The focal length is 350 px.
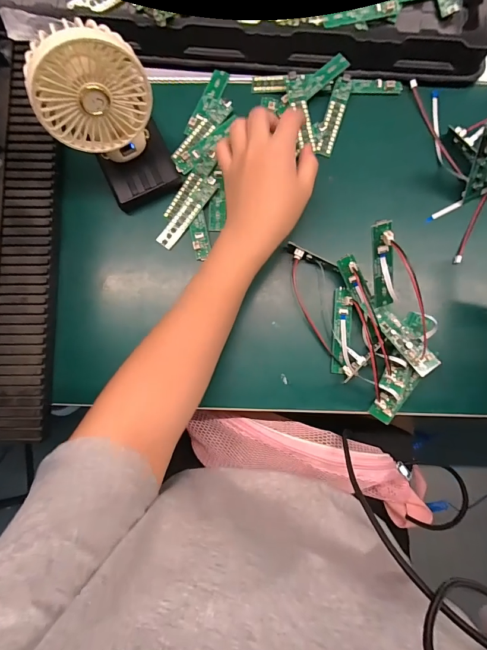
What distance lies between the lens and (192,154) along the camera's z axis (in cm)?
36.2

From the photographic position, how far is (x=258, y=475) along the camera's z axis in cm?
37.3

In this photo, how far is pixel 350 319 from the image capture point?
1.118ft

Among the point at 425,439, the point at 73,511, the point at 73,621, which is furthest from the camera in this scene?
the point at 425,439

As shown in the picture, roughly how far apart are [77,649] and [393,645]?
0.180 metres

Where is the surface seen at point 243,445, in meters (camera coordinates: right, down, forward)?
(0.000, 0.133, 0.382)

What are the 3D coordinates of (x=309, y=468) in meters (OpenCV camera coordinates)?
(0.069, 0.151, 0.366)

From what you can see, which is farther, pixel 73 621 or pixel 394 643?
pixel 394 643

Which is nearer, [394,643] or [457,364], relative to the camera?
[394,643]

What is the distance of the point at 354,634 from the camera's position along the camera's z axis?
0.215 meters

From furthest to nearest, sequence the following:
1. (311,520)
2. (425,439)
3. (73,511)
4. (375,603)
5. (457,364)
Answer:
(425,439) > (457,364) > (311,520) > (375,603) > (73,511)

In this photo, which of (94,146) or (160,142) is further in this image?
(160,142)

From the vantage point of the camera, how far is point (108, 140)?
30.3cm

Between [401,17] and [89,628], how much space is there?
0.567 metres

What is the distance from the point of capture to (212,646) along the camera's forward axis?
181mm

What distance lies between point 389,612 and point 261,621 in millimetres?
92

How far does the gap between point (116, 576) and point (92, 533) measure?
27 millimetres

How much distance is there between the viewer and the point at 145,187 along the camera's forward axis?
34.3 centimetres

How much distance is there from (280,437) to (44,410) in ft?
0.767

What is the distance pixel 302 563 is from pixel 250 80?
45.5cm

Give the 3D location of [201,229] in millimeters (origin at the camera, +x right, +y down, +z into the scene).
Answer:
(-44, -99, 356)

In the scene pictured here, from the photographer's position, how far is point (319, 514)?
34.2 centimetres

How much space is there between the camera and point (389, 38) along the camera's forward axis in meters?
0.341
